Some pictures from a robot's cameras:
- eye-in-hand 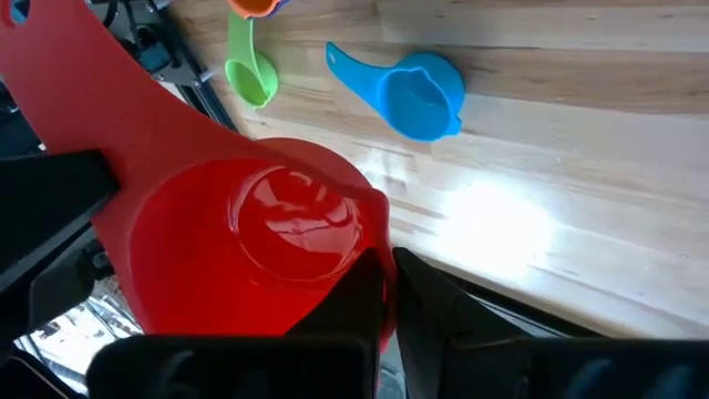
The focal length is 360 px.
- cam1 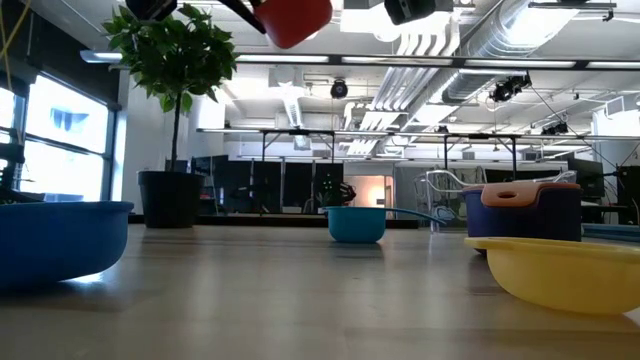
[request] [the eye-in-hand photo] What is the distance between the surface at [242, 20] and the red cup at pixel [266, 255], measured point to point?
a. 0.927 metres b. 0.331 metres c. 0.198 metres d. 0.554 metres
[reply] b
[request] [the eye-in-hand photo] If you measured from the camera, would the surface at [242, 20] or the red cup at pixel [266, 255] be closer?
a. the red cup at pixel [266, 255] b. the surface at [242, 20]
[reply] a
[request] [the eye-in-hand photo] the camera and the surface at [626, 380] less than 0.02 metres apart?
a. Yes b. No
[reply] b
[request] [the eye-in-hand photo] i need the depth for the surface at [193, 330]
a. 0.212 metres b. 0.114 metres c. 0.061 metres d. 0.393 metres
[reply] b
